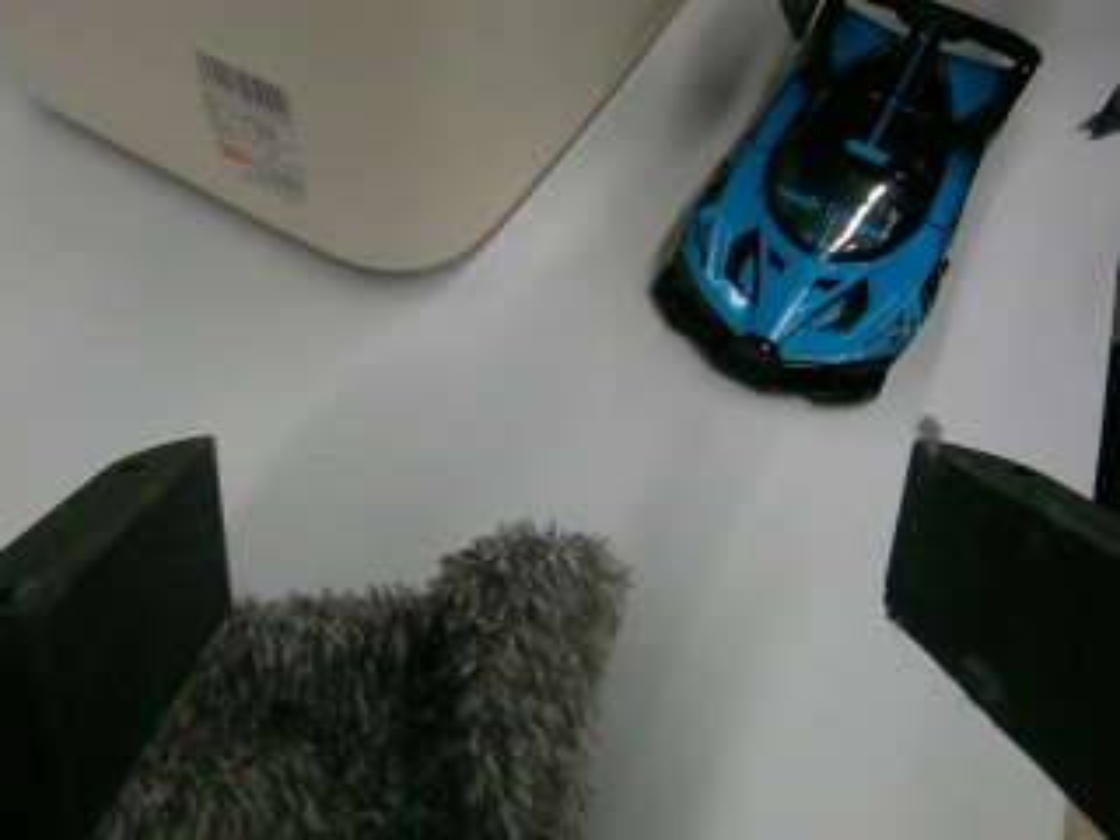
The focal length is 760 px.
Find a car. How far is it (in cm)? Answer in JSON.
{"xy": [796, 285], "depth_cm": 19.9}
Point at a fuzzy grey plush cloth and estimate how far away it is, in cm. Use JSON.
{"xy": [383, 712], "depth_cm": 12.4}
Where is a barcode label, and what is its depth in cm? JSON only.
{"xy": [225, 78], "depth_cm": 17.2}
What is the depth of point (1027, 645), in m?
0.07
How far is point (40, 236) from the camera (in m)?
0.22
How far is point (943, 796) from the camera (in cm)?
16.0
